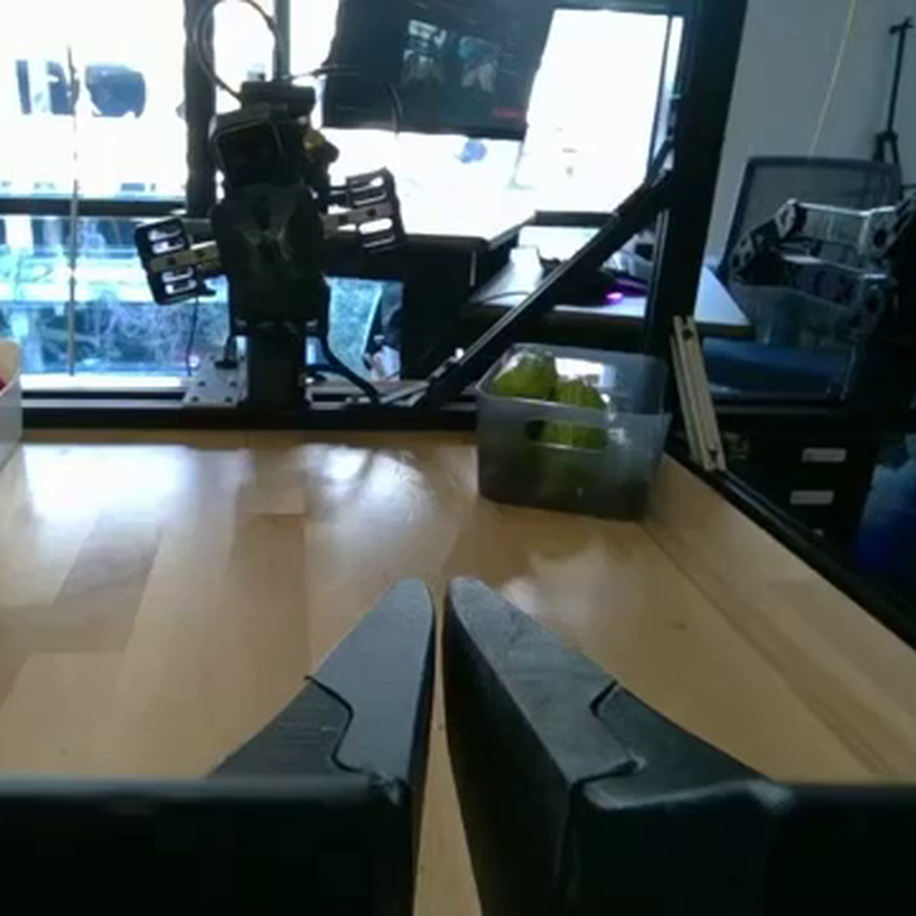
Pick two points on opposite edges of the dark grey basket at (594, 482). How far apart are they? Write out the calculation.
True span ≈ 13.0 cm
Edge pixels: (478, 421), (663, 440)
Span in pixels = √((663 − 478)² + (440 − 421)²) = 186 px
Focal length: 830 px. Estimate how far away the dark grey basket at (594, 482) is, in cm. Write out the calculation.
Depth = focal length × true span ÷ span in pixels = 830 × 13.0 ÷ 186 = 58.0 cm
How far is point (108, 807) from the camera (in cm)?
3.4
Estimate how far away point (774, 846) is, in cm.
3.4
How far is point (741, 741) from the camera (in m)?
0.373
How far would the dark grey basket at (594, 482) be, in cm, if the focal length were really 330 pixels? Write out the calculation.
Depth = focal length × true span ÷ span in pixels = 330 × 13.0 ÷ 186 = 23.1 cm
